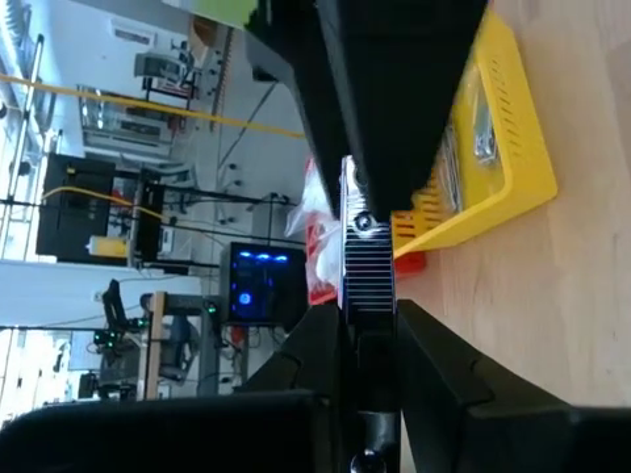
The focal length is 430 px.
The small silver tube at [484, 137] is how far from the camera? -> 0.29 m.
what is distance of the point at [90, 42] to the camera -> It's roughly 4.77 m from the lens.
Hey, which is nearer the camera, the point at [191, 247] or the point at [510, 325]? -> the point at [510, 325]
Q: distance between the small silver tube at [484, 137] and the point at [90, 42]? -> About 5.59 m, straight-line.
how far is the point at [191, 247] from the point at [178, 141] in real life -> Looks like 1.93 m.
